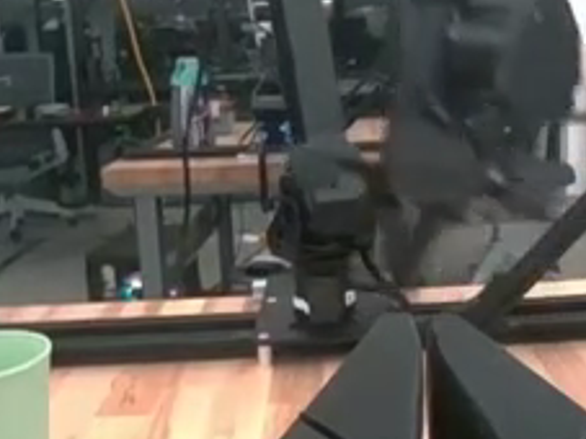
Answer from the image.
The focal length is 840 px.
Which would the camera see as farther away: the surface at (16, 81) or the surface at (189, 414)? Tell me briefly.
The surface at (16, 81) is deeper.
Estimate how far from the lens the surface at (11, 73) is. Tell me briefly.
I'd say 416 centimetres.
What's the distance from my viewpoint to the surface at (99, 357)? Tell me briefly.
Depth: 78 centimetres.
camera to the surface at (9, 280) longer than camera to the surface at (83, 104)? (Y/N)
N
Distance of the surface at (336, 182) from the lens? Tell me briefly.
About 70 centimetres.
